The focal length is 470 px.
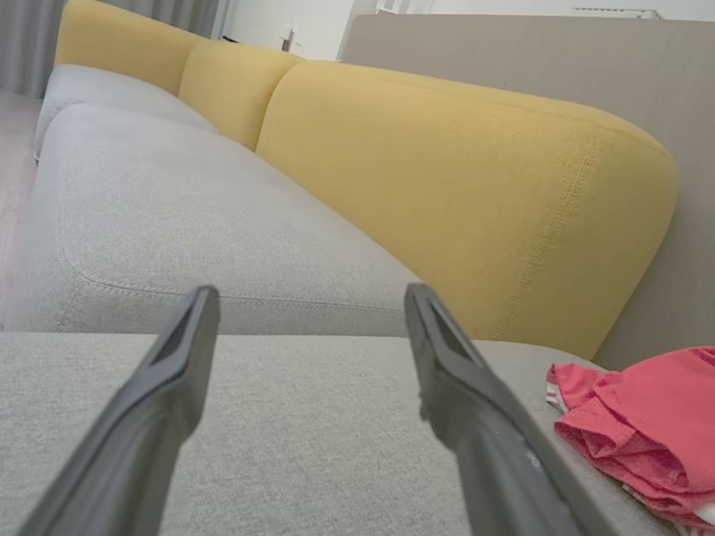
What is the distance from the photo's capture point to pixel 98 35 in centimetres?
215.7

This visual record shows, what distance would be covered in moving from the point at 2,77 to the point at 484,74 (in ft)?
9.84

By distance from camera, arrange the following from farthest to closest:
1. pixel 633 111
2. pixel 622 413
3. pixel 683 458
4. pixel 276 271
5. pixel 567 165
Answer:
pixel 633 111 > pixel 567 165 > pixel 276 271 > pixel 622 413 > pixel 683 458

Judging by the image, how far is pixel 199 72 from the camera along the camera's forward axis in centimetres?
212.4

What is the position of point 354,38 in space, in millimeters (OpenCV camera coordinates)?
(-13, -849, 1722)

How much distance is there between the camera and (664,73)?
2.881ft

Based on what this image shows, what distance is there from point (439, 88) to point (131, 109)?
913 millimetres

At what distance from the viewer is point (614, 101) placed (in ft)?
3.10

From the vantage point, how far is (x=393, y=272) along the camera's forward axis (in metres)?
0.71

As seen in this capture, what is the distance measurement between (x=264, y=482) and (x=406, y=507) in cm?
7.3

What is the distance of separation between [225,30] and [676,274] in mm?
2956

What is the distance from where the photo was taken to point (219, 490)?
0.20 m

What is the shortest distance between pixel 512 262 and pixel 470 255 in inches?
2.75

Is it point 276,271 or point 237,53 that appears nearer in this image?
point 276,271

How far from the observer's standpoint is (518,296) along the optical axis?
0.73 meters

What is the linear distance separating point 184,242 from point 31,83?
10.317 feet

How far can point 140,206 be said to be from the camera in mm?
571

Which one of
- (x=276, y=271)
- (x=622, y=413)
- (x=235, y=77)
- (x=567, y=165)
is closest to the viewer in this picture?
(x=622, y=413)

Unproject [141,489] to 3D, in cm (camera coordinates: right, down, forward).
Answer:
(-2.9, 3.0, 6.0)

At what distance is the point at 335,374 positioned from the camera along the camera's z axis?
0.34 metres

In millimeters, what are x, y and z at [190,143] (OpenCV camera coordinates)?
(-382, -284, 1034)

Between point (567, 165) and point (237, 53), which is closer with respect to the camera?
point (567, 165)

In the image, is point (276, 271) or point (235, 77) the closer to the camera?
point (276, 271)
